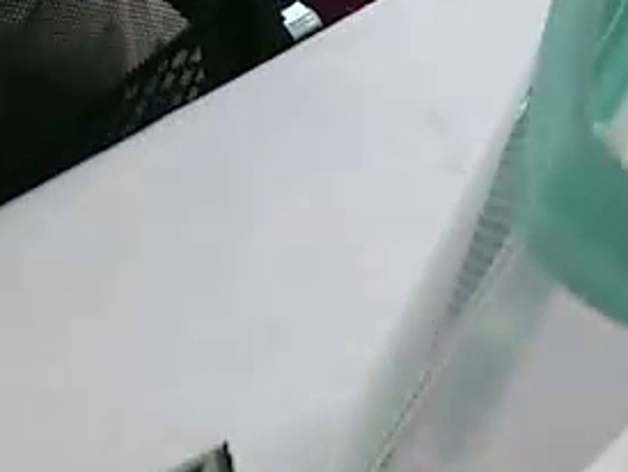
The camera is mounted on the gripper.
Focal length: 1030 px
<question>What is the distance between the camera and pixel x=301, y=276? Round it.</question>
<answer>0.39 metres</answer>
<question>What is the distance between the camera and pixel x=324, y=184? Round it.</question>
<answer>0.43 metres</answer>
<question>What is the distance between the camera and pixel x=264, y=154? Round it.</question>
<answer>0.46 metres</answer>
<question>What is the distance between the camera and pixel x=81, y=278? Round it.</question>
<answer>0.44 metres</answer>
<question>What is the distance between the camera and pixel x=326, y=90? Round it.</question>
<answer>0.48 metres</answer>
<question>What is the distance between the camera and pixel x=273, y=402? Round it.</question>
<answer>0.35 metres</answer>
